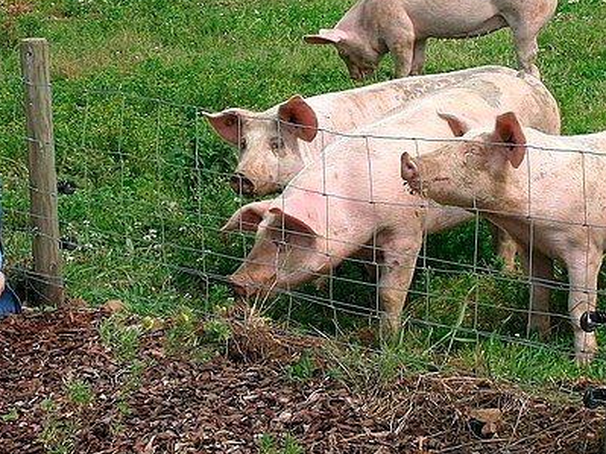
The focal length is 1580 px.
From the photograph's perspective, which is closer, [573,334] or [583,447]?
[583,447]

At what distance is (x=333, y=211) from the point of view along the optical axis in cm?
739

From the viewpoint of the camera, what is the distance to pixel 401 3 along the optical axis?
1237 cm

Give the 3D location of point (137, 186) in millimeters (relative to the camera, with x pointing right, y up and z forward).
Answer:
(-980, 246, 9449)

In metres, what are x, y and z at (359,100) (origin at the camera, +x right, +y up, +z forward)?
(0.31, 0.70, 8.76)

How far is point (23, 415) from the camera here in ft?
20.0

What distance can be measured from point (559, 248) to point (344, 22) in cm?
588

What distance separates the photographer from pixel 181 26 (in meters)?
15.3

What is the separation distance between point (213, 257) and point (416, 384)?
2.41 meters

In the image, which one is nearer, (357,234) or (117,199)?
(357,234)

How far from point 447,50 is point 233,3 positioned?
3528 mm

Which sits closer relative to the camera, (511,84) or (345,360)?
(345,360)

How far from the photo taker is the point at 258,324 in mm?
6685

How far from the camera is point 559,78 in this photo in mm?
11760

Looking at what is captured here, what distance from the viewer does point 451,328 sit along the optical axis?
22.2 feet

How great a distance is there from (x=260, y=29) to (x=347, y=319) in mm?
7540

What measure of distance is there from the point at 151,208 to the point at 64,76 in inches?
175

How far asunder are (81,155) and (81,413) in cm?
422

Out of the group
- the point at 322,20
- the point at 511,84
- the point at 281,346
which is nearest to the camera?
the point at 281,346

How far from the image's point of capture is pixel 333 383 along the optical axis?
6146 millimetres

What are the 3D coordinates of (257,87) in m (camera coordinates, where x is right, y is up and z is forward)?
(-0.33, 1.02, 11.47)

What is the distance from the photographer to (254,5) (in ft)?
54.1

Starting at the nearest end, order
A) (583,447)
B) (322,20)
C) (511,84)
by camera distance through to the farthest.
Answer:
(583,447) → (511,84) → (322,20)
